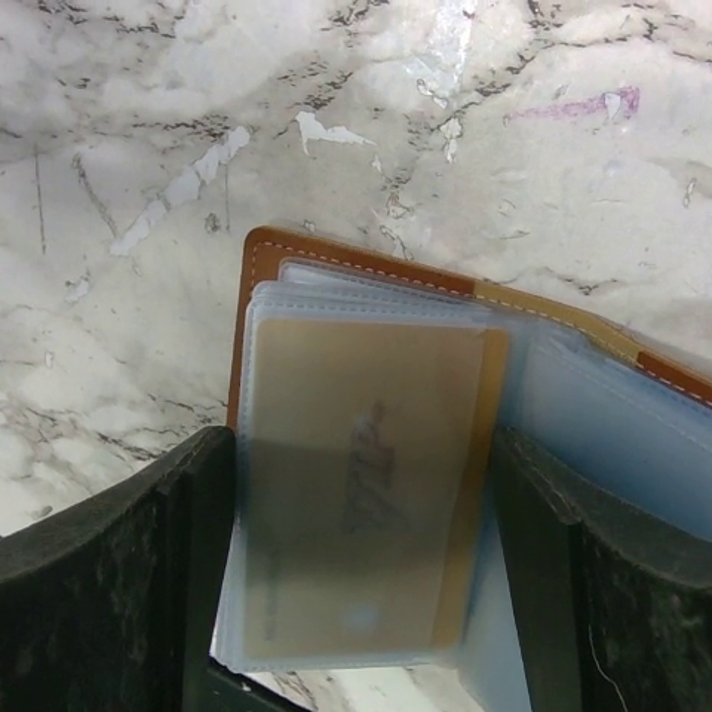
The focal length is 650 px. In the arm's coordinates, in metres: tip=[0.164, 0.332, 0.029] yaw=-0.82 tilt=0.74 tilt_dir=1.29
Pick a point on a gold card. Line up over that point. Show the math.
Gold card: at (371, 401)
Going straight down, the gripper lands at: (364, 441)
Error right in the image ~ 0.005 m
Error up in the image ~ 0.012 m
Image right, in the arm's axes = (cos(yaw), sin(yaw)) = (cos(-0.82), sin(-0.82)) = (0.682, -0.731)
Image up, in the arm's axes = (-sin(yaw), cos(yaw)) = (0.731, 0.682)
Move = error right * image right + error up * image up = 0.005 * (0.682, -0.731) + 0.012 * (0.731, 0.682) = (0.012, 0.005) m
Goal = tip + move = (0.164, 0.332) + (0.012, 0.005) = (0.176, 0.337) m
Length of the move = sqrt(0.012**2 + 0.005**2) = 0.013 m
Lined up to begin with (within 0.02 m)? 0.013 < 0.02, so yes
